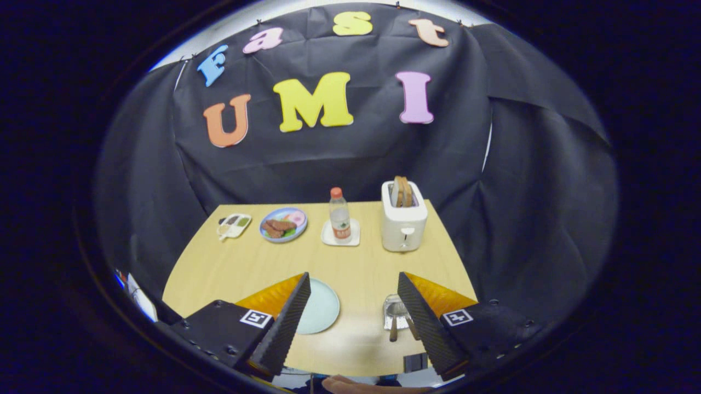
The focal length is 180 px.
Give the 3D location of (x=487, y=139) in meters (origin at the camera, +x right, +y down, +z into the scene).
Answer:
(0.679, -0.365, 0.657)

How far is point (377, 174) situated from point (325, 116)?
398 millimetres

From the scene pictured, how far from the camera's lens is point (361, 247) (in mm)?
568

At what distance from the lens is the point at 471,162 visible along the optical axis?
0.741 metres

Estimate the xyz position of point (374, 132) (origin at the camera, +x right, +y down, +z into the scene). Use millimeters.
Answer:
(86, -352, 727)

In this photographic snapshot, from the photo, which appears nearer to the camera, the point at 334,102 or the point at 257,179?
the point at 334,102

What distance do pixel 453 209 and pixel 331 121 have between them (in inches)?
33.25

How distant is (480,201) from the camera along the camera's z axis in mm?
784

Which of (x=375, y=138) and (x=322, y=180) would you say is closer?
(x=375, y=138)

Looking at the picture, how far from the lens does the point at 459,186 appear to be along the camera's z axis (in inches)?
32.35

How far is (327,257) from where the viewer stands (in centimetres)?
54.2

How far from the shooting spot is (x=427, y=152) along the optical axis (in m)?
0.773

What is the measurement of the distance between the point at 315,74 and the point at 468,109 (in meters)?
0.740

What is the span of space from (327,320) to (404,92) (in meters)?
0.979

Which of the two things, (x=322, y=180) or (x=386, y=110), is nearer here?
(x=386, y=110)

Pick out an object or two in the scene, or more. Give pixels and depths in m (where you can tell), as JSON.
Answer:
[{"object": "water bottle", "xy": [340, 218]}, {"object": "white toaster", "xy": [403, 222], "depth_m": 0.446}, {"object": "wooden table", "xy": [361, 262], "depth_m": 0.517}, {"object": "small sauce tray", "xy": [234, 225], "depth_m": 0.650}, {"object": "wire cutlery holder", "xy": [395, 309]}, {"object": "pale green plate", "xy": [322, 307], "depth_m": 0.376}]

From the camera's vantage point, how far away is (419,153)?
0.780 metres

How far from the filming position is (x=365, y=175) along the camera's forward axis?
84.1 cm
